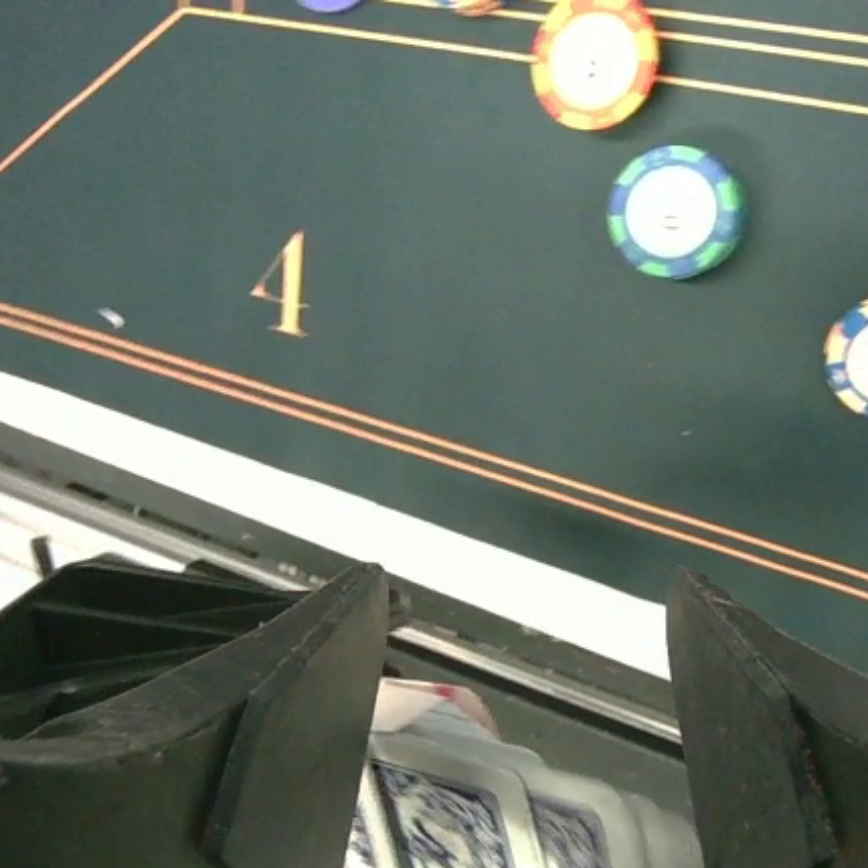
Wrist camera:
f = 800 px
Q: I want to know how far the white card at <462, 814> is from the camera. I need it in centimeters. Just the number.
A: 13.4
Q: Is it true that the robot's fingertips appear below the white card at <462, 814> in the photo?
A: no
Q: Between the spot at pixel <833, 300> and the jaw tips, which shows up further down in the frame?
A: the jaw tips
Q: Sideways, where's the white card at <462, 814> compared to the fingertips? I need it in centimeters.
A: left by 1.1
